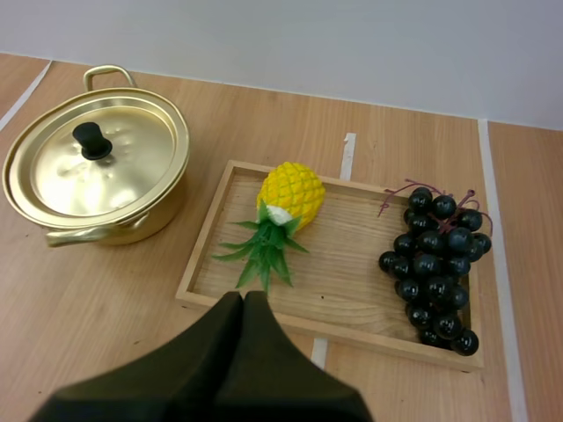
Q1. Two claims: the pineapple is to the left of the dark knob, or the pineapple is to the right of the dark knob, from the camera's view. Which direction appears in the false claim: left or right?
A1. Left

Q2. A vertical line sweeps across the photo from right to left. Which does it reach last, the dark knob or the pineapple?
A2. The dark knob

